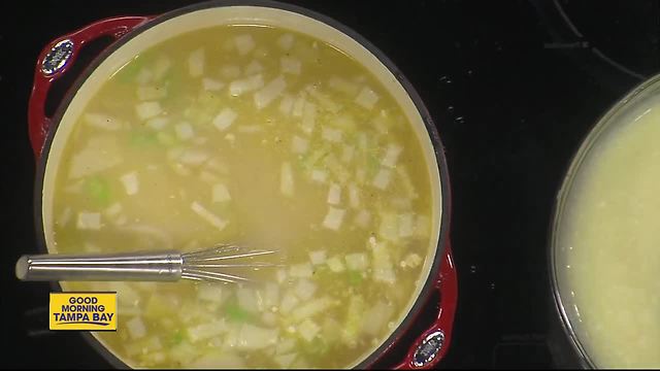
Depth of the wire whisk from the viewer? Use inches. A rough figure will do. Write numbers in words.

thirty-one inches

